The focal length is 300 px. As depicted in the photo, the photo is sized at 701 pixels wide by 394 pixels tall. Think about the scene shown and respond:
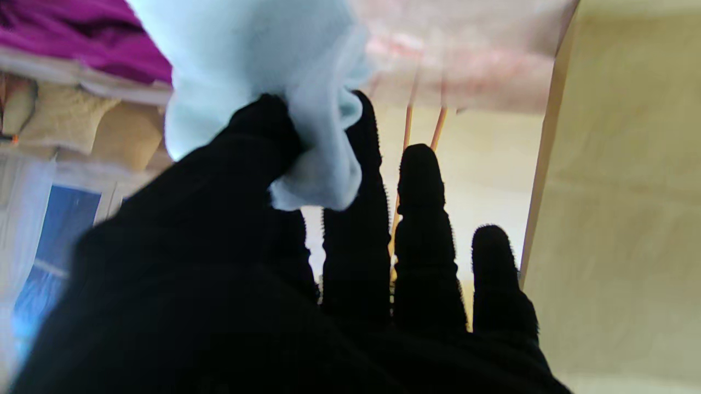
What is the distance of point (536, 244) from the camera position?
0.178 meters

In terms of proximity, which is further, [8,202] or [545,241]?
[8,202]

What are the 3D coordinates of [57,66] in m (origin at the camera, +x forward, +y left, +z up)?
(0.749, 0.755, 0.321)

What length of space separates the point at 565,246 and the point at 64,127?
3.755 feet

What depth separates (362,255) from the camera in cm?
11.5

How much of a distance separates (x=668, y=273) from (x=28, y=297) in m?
1.215

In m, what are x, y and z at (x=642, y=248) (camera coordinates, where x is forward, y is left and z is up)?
(0.152, -0.149, -0.029)

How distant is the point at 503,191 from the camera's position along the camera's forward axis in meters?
0.508

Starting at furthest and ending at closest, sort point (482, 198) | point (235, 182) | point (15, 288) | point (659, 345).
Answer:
1. point (15, 288)
2. point (482, 198)
3. point (659, 345)
4. point (235, 182)

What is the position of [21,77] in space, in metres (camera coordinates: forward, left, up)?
(0.815, 0.928, 0.321)

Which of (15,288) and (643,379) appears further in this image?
(15,288)

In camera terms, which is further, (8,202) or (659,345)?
(8,202)

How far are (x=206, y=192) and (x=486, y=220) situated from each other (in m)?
0.533

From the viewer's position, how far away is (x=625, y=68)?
15.5 cm

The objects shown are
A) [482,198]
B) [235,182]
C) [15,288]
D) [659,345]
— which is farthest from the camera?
[15,288]

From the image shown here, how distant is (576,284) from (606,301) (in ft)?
0.049

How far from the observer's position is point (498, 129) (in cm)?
49.7

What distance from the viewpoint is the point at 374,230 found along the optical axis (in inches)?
4.65

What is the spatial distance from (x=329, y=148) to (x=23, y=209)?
1146mm

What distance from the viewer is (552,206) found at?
174 mm

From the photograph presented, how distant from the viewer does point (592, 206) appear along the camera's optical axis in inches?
6.45

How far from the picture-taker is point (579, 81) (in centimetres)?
16.6

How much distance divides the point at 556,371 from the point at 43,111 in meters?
1.236
